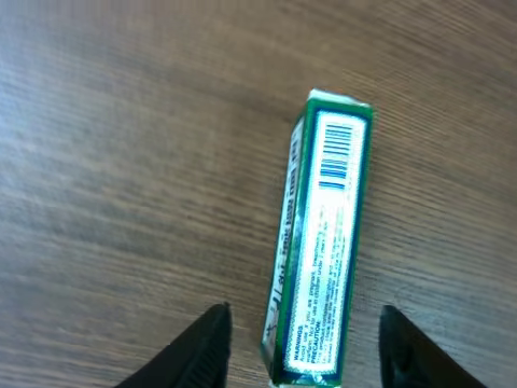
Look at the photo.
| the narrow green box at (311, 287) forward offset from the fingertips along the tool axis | 0.9 cm |
